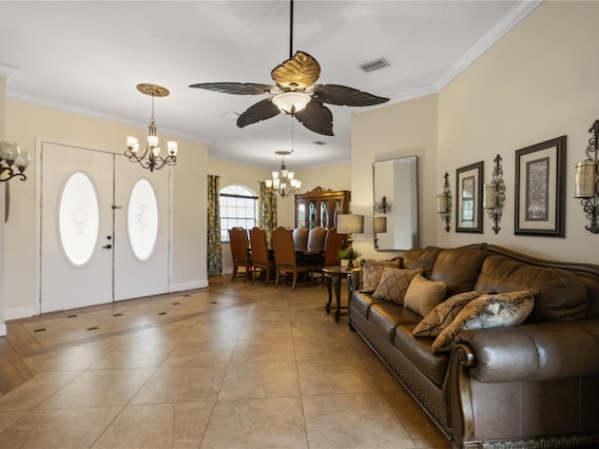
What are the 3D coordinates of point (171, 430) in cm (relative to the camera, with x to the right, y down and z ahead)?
(-78, 125, 197)

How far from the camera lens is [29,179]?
4.43 meters

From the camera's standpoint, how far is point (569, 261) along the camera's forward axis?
2.13 m

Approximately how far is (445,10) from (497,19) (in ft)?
1.76

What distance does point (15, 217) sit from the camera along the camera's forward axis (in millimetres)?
4334

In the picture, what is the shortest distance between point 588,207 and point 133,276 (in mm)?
5918

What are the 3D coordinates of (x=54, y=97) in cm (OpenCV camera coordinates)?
(-332, -173, 446)

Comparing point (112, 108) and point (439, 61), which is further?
point (112, 108)

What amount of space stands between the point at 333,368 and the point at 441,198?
2337mm

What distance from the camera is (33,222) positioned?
4.49 meters

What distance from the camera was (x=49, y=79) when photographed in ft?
12.9

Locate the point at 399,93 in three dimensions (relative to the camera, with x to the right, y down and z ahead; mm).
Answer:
(1323, -1738, 4140)

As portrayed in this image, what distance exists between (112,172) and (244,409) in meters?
4.55

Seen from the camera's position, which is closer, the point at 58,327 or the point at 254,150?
the point at 58,327

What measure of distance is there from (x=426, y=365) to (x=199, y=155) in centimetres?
569

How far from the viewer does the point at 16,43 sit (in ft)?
10.4

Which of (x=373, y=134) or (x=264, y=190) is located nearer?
(x=373, y=134)

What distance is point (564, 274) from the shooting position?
187cm

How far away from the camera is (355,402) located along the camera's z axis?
7.30ft

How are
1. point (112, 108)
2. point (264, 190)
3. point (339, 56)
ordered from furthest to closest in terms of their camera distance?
1. point (264, 190)
2. point (112, 108)
3. point (339, 56)

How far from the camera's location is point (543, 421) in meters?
1.59

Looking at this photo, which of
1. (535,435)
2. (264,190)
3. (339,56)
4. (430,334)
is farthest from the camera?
(264,190)

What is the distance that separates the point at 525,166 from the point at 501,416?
1.96 meters
